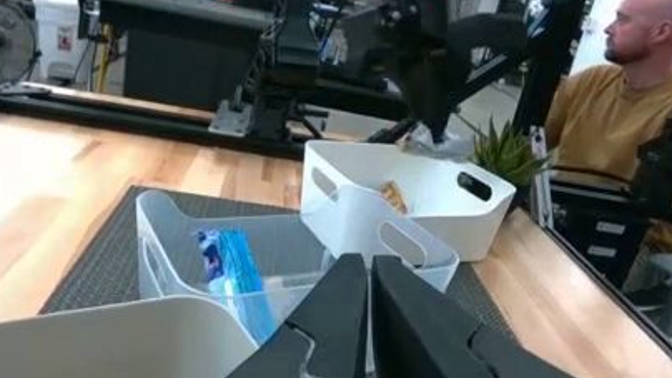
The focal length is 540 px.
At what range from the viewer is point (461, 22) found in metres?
0.470

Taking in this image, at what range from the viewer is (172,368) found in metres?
0.255

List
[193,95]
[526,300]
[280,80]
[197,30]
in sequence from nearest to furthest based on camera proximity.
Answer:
[526,300] < [280,80] < [197,30] < [193,95]

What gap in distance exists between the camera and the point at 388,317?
8.5 cm

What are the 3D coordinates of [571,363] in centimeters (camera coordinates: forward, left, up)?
(40.5, -17.5, -13.0)

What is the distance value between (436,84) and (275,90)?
0.277 m

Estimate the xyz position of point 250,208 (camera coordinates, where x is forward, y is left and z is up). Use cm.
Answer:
(53.3, 8.5, -2.0)

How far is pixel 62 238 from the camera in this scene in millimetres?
437

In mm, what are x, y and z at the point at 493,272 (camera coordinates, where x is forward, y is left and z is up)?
(516, -149, -79)

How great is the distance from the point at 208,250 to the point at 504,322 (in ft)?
0.798

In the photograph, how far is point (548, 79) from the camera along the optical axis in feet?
2.436

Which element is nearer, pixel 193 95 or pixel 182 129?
pixel 182 129

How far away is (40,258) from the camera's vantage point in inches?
16.08

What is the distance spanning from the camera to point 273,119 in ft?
2.409

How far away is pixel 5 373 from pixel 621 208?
853 millimetres

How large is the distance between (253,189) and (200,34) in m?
0.404

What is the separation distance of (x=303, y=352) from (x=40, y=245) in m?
0.426

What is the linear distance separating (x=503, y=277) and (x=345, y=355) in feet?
1.557

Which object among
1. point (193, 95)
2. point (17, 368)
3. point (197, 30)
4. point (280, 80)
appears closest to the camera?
point (17, 368)

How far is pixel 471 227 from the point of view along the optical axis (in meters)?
0.515

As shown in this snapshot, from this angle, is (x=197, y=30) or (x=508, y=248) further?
(x=197, y=30)

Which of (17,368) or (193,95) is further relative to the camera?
(193,95)

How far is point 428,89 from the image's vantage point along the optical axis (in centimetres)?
50.5
